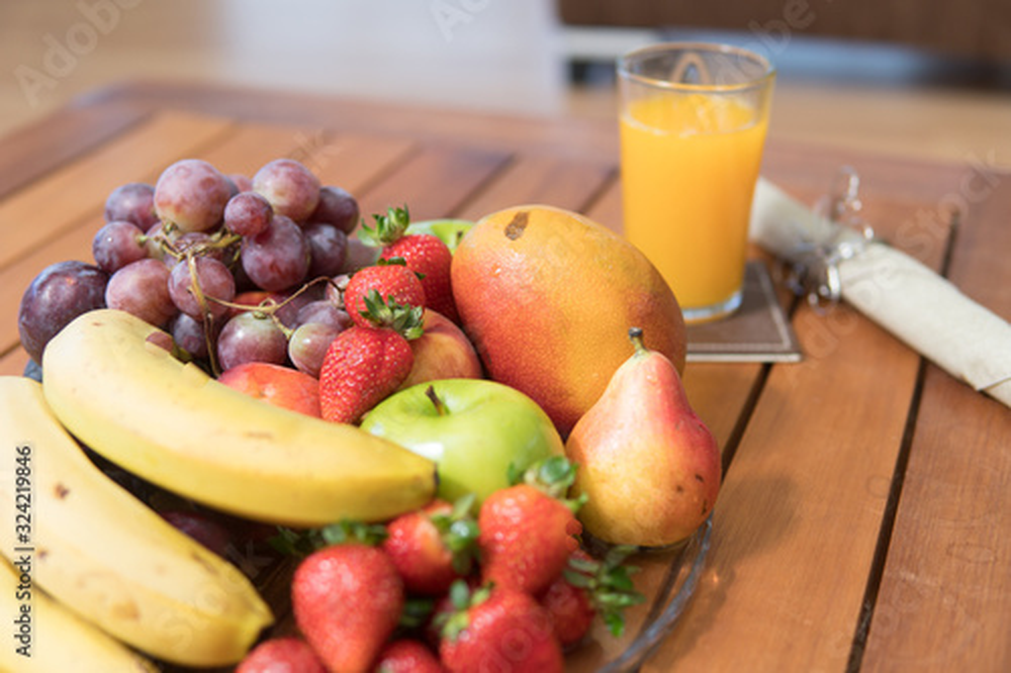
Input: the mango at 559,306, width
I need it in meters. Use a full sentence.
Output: In reality, the mango at 559,306 is 0.10 meters wide.
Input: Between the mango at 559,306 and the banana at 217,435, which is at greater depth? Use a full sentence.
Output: In this photo, of the mango at 559,306 and the banana at 217,435, the more distant one is the mango.
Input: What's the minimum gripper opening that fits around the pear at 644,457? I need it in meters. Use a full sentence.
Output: The width across the pear at 644,457 works out to 0.06 meters.
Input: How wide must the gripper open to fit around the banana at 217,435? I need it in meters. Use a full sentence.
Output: The banana at 217,435 measures 0.04 meters across.
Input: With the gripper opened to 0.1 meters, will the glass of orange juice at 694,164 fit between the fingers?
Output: yes
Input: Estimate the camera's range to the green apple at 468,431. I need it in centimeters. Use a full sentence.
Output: From the lens, the green apple at 468,431 is about 60 centimeters away.
